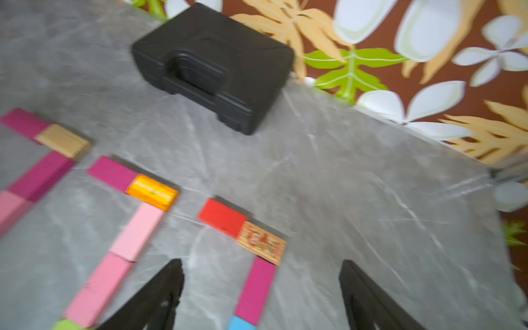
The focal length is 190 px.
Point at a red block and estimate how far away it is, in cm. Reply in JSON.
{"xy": [220, 217], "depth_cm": 24.9}
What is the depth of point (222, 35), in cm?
33.8
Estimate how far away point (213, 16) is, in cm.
36.1
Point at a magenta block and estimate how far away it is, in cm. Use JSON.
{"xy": [252, 301], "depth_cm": 21.3}
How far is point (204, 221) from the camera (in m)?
0.246
